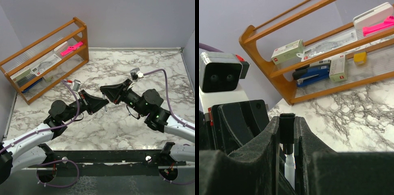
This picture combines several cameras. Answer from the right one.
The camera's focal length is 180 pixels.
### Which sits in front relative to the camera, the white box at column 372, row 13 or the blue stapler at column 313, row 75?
the white box

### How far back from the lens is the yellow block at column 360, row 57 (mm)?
628 mm

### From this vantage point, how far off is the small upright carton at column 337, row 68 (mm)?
620 mm

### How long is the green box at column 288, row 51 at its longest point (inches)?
4.8 in

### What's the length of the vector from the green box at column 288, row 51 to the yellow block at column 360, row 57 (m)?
0.260 m

